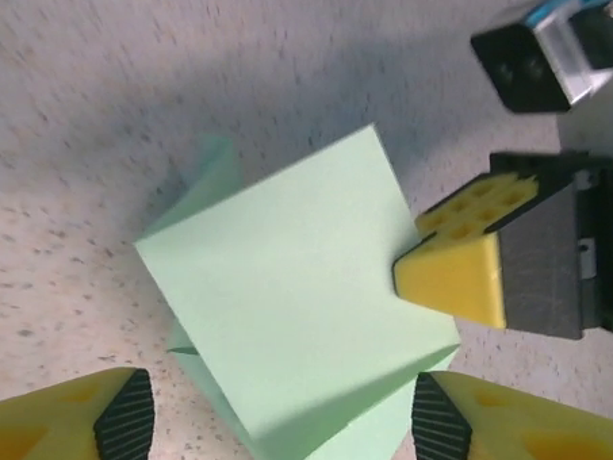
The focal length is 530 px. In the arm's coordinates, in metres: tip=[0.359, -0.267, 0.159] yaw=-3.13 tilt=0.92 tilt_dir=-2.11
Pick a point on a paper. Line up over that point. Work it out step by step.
Paper: pixel (298, 340)
Spot straight below the gripper: (75, 366)
Gap right in the picture ≈ 0.062 m
Gap up in the picture ≈ 0.011 m
Picture right, in the arm's axes = (cos(yaw), sin(yaw)) = (cos(-3.13), sin(-3.13)) = (-1.000, -0.012)
Picture up, in the arm's axes = (-sin(yaw), cos(yaw)) = (0.012, -1.000)
Move = gap right · picture right + gap up · picture up = 0.062 · (-1.000, -0.012) + 0.011 · (0.012, -1.000) = (-0.062, -0.012) m
Goal = tip + move = (0.359, -0.267) + (-0.062, -0.012) = (0.297, -0.279) m
Distance to move = √((-0.062)² + (-0.012)²) = 0.063 m
Lined up before the move (within 0.02 m)? 0.063 ≥ 0.02, so no
